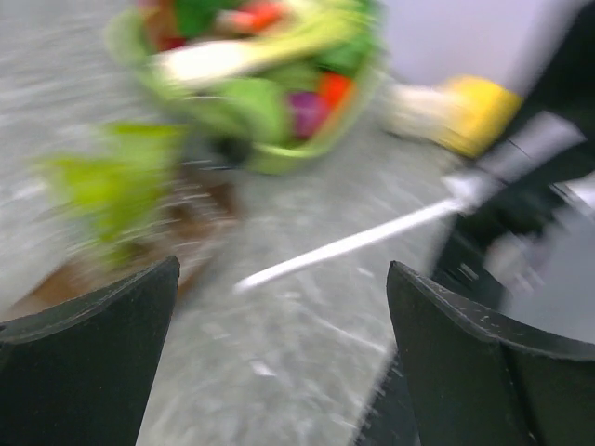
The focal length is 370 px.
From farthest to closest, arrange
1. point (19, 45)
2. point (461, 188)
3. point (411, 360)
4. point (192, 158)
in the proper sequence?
point (19, 45)
point (192, 158)
point (461, 188)
point (411, 360)

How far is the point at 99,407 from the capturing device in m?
0.09

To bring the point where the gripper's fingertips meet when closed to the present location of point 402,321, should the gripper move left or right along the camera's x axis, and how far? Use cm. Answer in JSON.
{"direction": "right", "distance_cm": 4.3}

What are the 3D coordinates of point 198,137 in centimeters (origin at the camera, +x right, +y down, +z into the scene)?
(-9.9, -9.0, 36.9)

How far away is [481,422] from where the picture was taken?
73mm

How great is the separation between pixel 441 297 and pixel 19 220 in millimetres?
397

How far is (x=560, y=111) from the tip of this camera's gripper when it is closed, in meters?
0.18

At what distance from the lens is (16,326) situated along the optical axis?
7.9cm

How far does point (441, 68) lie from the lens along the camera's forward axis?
0.70 metres

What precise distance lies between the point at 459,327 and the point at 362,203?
0.44m

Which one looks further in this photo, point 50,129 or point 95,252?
point 50,129

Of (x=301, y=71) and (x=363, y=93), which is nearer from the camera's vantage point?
(x=301, y=71)

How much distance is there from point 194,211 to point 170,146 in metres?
0.07

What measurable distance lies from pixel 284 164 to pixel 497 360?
0.39 m

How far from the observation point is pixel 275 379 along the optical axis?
366 mm

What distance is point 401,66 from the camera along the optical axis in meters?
0.73

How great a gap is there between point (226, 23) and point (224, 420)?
0.45m

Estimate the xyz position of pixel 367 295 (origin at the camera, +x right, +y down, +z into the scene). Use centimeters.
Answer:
(8.8, 8.7, 45.0)

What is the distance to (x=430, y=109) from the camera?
570mm

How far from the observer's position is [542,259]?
599 mm

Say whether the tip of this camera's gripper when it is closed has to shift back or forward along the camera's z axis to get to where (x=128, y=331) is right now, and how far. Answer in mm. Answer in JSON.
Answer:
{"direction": "back", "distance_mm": 43}

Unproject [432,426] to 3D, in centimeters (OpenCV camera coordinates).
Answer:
(3.7, 5.5, 9.8)

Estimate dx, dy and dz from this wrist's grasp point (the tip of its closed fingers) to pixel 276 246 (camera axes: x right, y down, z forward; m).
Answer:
(-0.018, 0.008, 0.288)

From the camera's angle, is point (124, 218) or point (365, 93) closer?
point (124, 218)

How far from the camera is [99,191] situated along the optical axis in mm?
233

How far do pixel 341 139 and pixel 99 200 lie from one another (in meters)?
0.40

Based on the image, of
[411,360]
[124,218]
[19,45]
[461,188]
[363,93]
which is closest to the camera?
[411,360]
